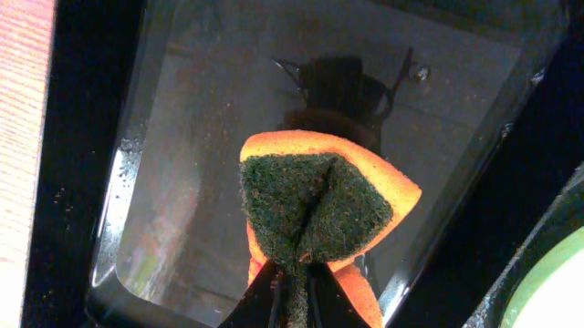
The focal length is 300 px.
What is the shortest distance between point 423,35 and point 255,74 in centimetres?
7.6

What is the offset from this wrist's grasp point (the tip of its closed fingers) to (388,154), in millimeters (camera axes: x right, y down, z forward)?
(46, -39, 46)

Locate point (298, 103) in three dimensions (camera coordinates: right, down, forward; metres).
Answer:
(0.002, -0.029, 0.140)

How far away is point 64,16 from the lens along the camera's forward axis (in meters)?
0.105

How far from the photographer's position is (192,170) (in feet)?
0.511

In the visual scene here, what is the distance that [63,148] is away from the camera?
0.128m

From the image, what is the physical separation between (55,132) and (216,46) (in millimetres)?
77

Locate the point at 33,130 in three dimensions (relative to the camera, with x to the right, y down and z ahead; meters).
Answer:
(-0.145, -0.019, 0.163)

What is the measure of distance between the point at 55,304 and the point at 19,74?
0.128 m

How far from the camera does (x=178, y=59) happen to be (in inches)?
5.52

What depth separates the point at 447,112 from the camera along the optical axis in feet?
0.437

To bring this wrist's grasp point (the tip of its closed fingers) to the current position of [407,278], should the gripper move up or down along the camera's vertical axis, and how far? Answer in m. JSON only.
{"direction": "down", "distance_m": 0.027}

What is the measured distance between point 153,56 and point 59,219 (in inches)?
3.61

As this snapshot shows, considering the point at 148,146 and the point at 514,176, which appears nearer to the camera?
the point at 514,176

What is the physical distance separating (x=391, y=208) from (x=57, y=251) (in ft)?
0.541

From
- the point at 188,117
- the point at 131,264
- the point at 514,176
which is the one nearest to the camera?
the point at 514,176

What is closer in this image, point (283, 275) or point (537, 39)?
point (283, 275)

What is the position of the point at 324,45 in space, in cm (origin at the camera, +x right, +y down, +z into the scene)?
(1.3, -5.3, 13.1)

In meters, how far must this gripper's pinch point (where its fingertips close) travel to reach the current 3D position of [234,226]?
0.074

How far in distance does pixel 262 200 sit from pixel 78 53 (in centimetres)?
9.8

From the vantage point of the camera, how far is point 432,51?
127 mm

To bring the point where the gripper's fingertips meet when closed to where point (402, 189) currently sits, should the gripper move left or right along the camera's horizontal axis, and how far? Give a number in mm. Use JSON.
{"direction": "right", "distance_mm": 34}

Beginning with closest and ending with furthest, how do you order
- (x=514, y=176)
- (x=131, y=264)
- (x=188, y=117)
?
(x=514, y=176) → (x=188, y=117) → (x=131, y=264)

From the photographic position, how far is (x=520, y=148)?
12.1 centimetres

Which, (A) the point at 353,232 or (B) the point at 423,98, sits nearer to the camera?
(A) the point at 353,232

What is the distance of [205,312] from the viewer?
182 mm

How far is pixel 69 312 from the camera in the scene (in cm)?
18.0
